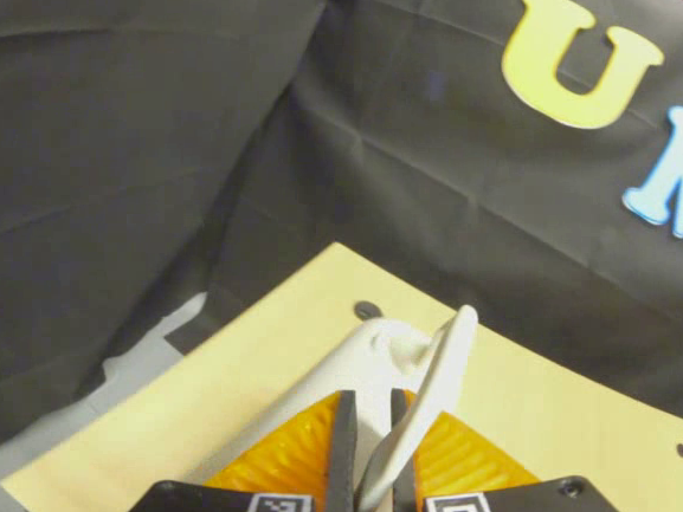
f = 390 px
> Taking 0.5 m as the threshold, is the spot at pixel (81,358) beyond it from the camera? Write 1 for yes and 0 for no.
1
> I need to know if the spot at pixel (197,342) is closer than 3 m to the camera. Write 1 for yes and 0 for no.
1
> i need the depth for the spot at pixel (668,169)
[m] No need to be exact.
0.66
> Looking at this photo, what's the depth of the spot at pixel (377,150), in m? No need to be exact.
1.02
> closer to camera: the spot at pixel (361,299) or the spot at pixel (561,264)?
spot at pixel (361,299)
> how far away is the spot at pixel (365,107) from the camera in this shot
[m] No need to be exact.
1.01
